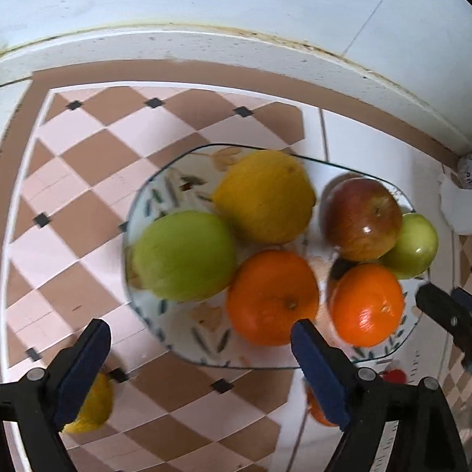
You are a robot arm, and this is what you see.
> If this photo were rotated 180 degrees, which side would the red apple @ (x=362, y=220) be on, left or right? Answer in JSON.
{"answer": "left"}
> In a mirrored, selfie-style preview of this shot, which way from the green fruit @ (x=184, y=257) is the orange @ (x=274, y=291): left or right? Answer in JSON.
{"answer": "left"}
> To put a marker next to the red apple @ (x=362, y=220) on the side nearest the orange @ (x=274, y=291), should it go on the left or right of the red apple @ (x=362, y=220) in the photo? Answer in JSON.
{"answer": "left"}
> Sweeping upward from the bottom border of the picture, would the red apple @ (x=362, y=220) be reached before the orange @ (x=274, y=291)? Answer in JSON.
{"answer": "no"}
